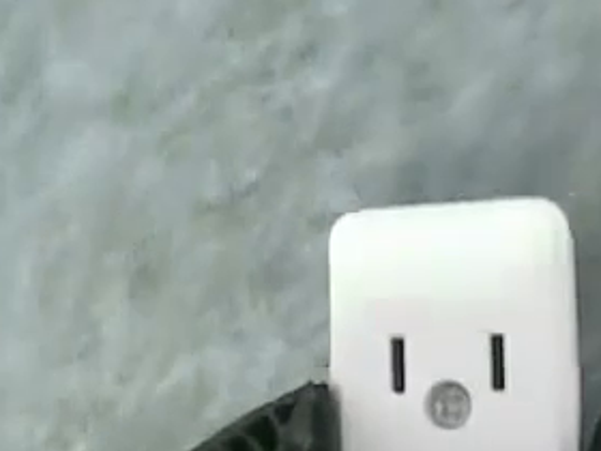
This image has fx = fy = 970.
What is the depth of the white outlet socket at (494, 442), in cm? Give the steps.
Physical size ≈ 2.9 cm
Edges: (340, 442), (578, 442)
Size in pixels = 578 − 340 = 238 px
Depth = focal length × physical size ÷ size in pixels = 970 × 2.9 ÷ 238 = 11.8 cm
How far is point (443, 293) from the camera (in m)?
0.116
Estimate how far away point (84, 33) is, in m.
0.158
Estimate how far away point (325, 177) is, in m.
0.145
